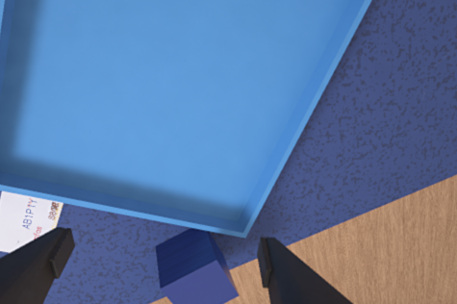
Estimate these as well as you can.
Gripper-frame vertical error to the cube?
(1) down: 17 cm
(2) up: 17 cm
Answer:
(1) down: 17 cm
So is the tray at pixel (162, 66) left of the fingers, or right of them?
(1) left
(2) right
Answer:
(1) left
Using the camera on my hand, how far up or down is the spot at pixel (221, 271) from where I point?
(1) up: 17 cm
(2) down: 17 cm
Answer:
(2) down: 17 cm
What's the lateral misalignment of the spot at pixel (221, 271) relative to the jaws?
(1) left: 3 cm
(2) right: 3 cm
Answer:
(2) right: 3 cm
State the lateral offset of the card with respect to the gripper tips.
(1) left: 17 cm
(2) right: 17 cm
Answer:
(1) left: 17 cm
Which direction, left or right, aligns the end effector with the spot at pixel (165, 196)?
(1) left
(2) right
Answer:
(1) left
